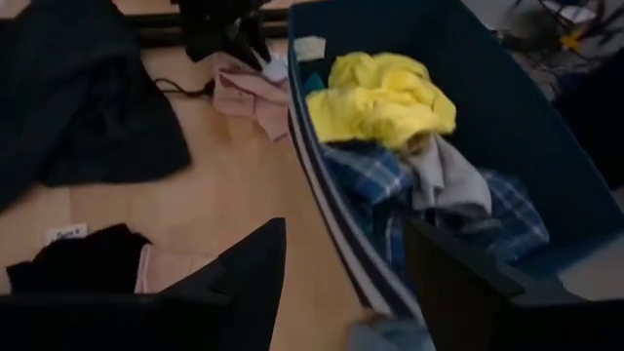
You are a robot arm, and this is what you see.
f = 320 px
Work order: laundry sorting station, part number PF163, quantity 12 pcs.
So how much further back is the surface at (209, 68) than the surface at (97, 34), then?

Depth difference is 0.143 meters.

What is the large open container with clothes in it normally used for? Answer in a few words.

Holding laundry

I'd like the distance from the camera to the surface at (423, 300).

Around 0.090 meters.

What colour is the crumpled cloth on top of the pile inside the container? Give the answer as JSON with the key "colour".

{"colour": "yellow"}

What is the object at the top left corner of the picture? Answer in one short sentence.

It is a piece of dark fabric, possibly a garment, lying flat.

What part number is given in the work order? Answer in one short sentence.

The part number in the work order is PF163.

